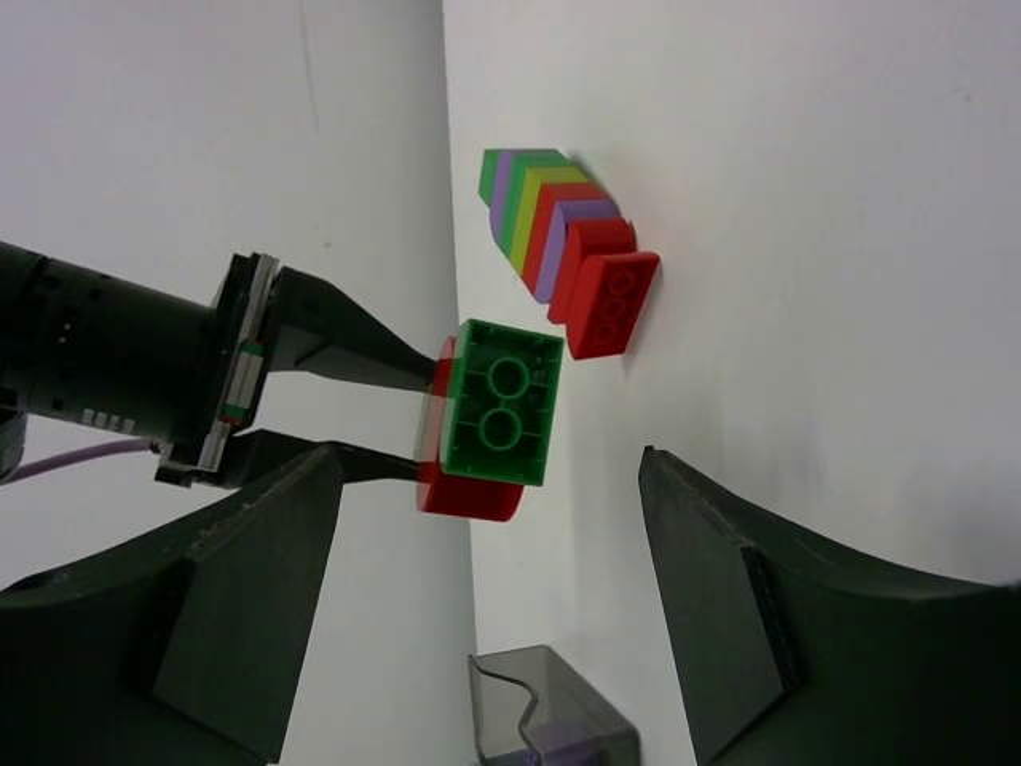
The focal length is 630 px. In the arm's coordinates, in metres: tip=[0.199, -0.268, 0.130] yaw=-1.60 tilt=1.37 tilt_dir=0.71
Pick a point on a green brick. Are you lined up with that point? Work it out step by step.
Green brick: at (504, 375)
Going straight down, the gripper lands at: (896, 434)
Gap right in the picture: about -0.043 m
Gap up in the picture: about 0.018 m
Picture right, in the arm's axes = (cos(yaw), sin(yaw)) = (cos(-1.60), sin(-1.60)) = (-0.029, -1.000)
Picture up, in the arm's axes = (-sin(yaw), cos(yaw)) = (1.000, -0.029)
Move = gap right * picture right + gap up * picture up = -0.043 * (-0.029, -1.000) + 0.018 * (1.000, -0.029) = (0.019, 0.042) m
New position = tip + move = (0.199, -0.268) + (0.019, 0.042) = (0.218, -0.226) m
Distance to move = sqrt(0.019^2 + 0.042^2) = 0.046 m
Lined up (within 0.02 m)? 0.046 >= 0.02, so no
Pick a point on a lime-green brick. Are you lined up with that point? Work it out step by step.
Lime-green brick: at (568, 174)
Going straight down, the gripper lands at: (896, 434)
Gap right in the picture: about -0.191 m
Gap up in the picture: about 0.122 m
Picture right, in the arm's axes = (cos(yaw), sin(yaw)) = (cos(-1.60), sin(-1.60)) = (-0.029, -1.000)
Picture up, in the arm's axes = (-sin(yaw), cos(yaw)) = (1.000, -0.029)
Move = gap right * picture right + gap up * picture up = -0.191 * (-0.029, -1.000) + 0.122 * (1.000, -0.029) = (0.128, 0.187) m
New position = tip + move = (0.199, -0.268) + (0.128, 0.187) = (0.327, -0.081) m
Distance to move = sqrt(0.128^2 + 0.187^2) = 0.227 m
Lined up (within 0.02 m)? 0.227 >= 0.02, so no
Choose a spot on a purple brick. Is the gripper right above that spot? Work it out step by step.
Purple brick: at (579, 208)
Going straight down, the gripper lands at: (896, 434)
Gap right in the picture: about -0.164 m
Gap up in the picture: about 0.098 m
Picture right, in the arm's axes = (cos(yaw), sin(yaw)) = (cos(-1.60), sin(-1.60)) = (-0.029, -1.000)
Picture up, in the arm's axes = (-sin(yaw), cos(yaw)) = (1.000, -0.029)
Move = gap right * picture right + gap up * picture up = -0.164 * (-0.029, -1.000) + 0.098 * (1.000, -0.029) = (0.103, 0.161) m
New position = tip + move = (0.199, -0.268) + (0.103, 0.161) = (0.302, -0.107) m
Distance to move = sqrt(0.103^2 + 0.161^2) = 0.191 m
Lined up (within 0.02 m)? 0.191 >= 0.02, so no
